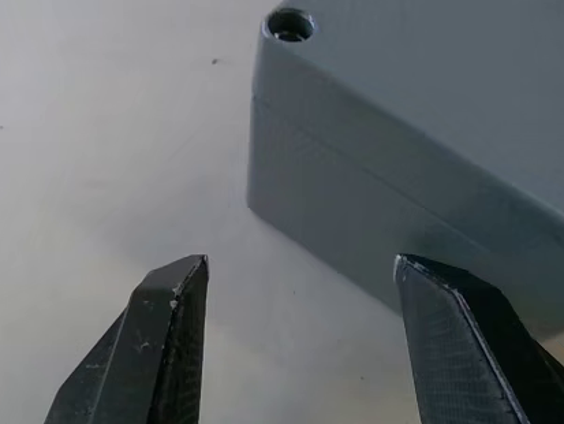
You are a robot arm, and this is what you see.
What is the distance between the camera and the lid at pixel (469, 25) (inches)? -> 3.7 in
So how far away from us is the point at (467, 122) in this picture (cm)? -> 8.3 cm
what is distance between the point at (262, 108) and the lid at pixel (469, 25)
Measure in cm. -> 3.8 cm
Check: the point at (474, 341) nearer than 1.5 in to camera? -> no
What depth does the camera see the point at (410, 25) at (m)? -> 0.092 m
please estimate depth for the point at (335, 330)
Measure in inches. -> 4.8 in
